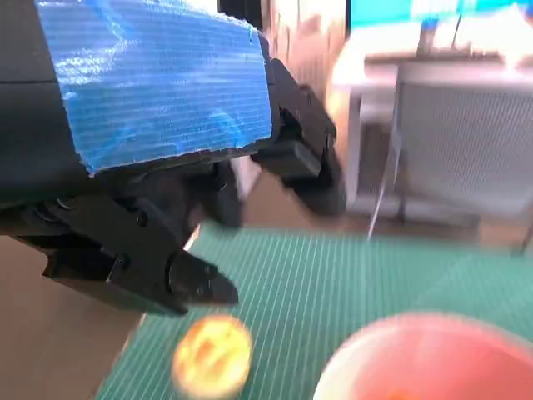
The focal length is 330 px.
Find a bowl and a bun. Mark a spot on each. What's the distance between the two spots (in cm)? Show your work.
Bowl: at (432, 350), depth ~ 26.7 cm
Bun: at (212, 357), depth ~ 30.5 cm
Difference in the image plane ~ 18.9 cm
Depth difference = 30.5 - 26.7 = 3.8 cm
Distance = sqrt(difference in the image plane**2 + depth difference**2) = sqrt(18.9**2 + 3.8**2) = 19.3 cm
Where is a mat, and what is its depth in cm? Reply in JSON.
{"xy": [332, 275], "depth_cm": 43.6}
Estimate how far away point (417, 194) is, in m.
1.101
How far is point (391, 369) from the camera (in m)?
0.275
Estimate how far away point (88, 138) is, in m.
0.054
